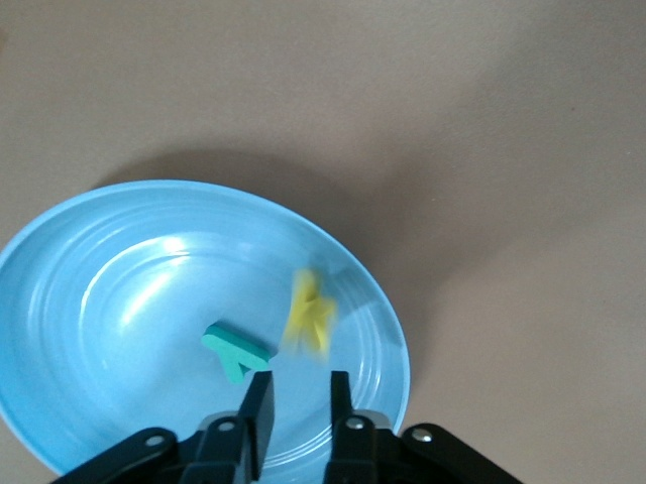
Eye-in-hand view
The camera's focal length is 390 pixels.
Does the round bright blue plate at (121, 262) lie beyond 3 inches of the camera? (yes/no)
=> yes
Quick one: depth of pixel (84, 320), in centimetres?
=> about 18.9 centimetres
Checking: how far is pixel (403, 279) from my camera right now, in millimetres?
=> about 187 millimetres
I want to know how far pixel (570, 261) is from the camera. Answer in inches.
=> about 7.2 inches
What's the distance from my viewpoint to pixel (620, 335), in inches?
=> about 7.8 inches
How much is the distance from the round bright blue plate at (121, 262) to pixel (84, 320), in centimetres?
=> about 3.9 centimetres
